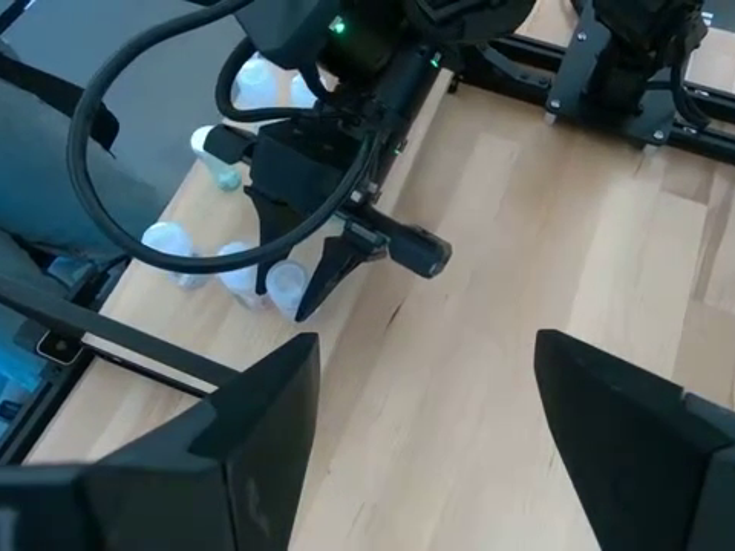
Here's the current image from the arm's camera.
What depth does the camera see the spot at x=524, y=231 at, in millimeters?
475 mm or so.

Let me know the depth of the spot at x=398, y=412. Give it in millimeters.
Approximately 414 mm.

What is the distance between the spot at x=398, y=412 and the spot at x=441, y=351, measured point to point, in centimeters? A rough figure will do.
My estimate is 7 cm.

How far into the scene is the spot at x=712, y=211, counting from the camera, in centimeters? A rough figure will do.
It's roughly 47 cm from the lens.

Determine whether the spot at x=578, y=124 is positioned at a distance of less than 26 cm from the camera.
Nope

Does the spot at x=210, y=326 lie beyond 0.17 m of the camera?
Yep

